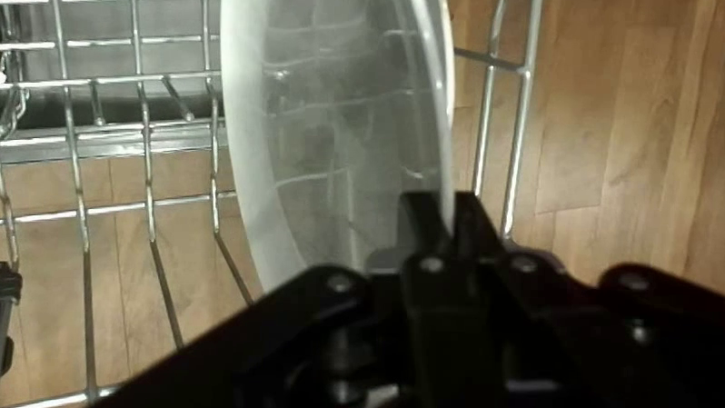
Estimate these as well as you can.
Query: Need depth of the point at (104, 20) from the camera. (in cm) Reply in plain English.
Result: The point at (104, 20) has a depth from the camera of 69.0 cm.
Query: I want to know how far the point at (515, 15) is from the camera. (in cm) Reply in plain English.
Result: In this image, the depth of the point at (515, 15) is roughly 113.2 cm.
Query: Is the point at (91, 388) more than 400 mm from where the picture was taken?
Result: No.
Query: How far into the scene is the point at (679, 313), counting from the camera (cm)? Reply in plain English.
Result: The estimated depth of the point at (679, 313) from the camera is 11.5 cm.
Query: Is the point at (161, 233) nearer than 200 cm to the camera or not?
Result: Yes.
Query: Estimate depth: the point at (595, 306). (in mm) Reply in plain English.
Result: The distance from the camera to the point at (595, 306) is 110 mm.
